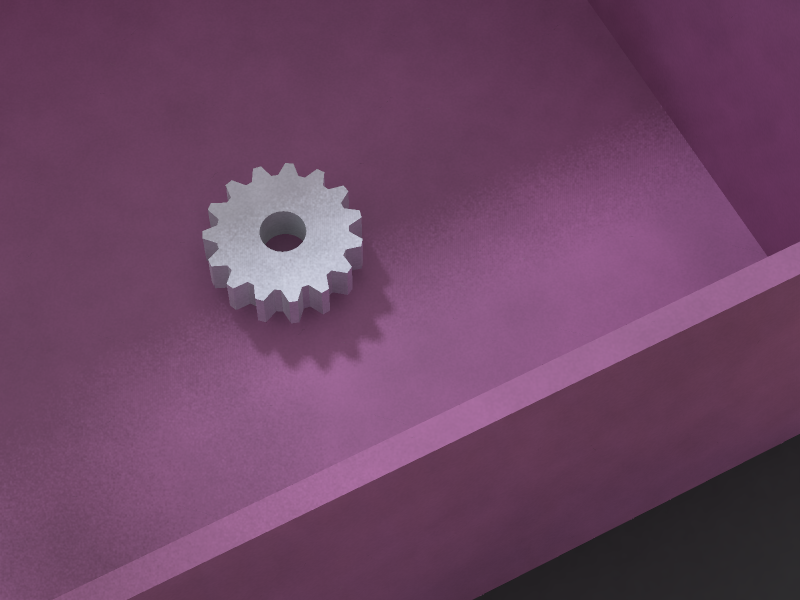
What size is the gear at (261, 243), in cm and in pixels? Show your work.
Physical span ≈ 4.7 cm
Edges: (203, 243), (362, 243)
Span in the image = 362 - 203 = 159 px
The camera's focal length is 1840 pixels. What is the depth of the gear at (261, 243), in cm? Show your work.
Depth = focal length × physical span / span in the image = 1840 × 4.7 / 159 = 54.4 cm
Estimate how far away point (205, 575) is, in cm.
38.7
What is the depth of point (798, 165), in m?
0.51
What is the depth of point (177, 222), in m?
0.55
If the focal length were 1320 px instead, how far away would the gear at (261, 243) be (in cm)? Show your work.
Depth = focal length × physical span / span in the image = 1320 × 4.7 / 159 = 39.0 cm
